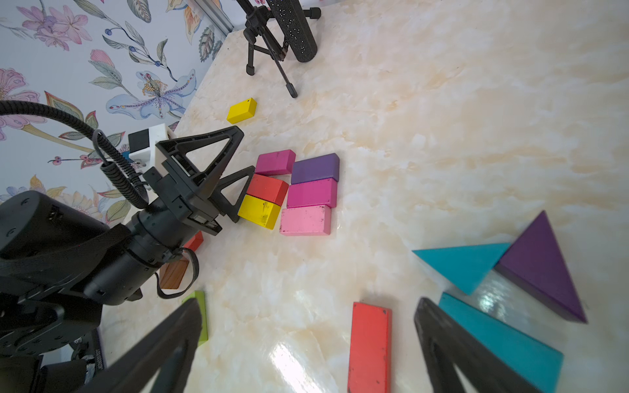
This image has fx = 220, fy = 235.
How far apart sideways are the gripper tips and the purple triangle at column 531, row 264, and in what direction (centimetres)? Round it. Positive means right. +13
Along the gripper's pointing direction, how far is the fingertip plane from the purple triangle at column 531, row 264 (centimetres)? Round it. 4
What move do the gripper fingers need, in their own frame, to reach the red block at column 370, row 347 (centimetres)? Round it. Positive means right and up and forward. [+5, -9, +4]
